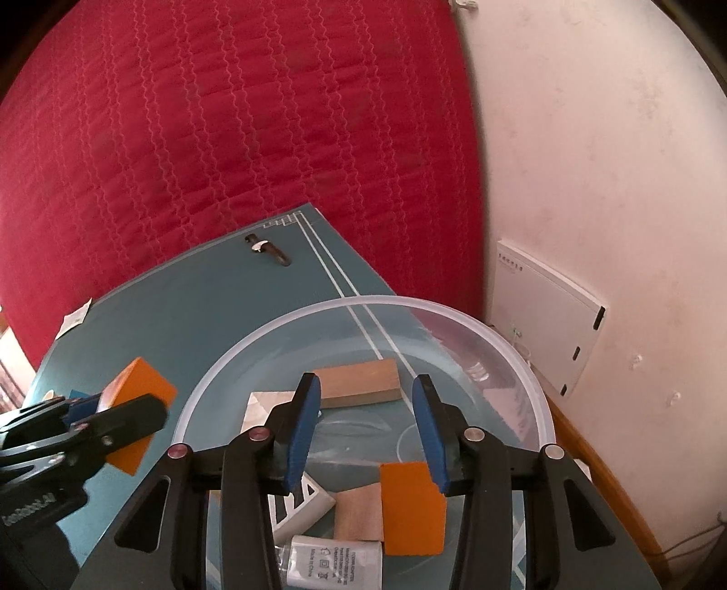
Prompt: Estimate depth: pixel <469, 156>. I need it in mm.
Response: 658 mm

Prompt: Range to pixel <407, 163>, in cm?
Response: 61.9 cm

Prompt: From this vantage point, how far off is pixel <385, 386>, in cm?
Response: 17.7 cm

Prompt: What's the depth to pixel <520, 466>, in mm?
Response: 64 mm

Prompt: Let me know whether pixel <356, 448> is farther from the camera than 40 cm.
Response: No

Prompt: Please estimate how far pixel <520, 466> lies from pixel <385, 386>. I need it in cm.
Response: 11.7 cm

